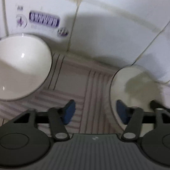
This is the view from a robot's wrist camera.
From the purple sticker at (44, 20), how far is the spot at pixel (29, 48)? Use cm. 5.7 centimeters
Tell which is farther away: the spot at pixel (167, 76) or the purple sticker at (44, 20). the spot at pixel (167, 76)
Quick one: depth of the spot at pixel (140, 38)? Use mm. 180 millimeters
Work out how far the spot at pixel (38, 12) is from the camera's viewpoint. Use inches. 6.3 inches
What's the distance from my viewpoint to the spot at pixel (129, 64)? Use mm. 246 millimeters
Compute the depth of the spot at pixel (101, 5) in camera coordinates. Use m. 0.141 meters
